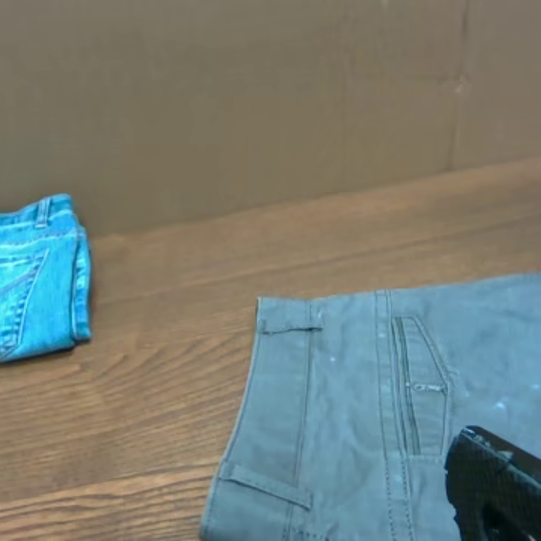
From the camera, how far is the welt pocket at <421, 388>? [mm] 325 millimetres
Would the welt pocket at <421, 388> make it through a 60 millimetres-wide passage? yes
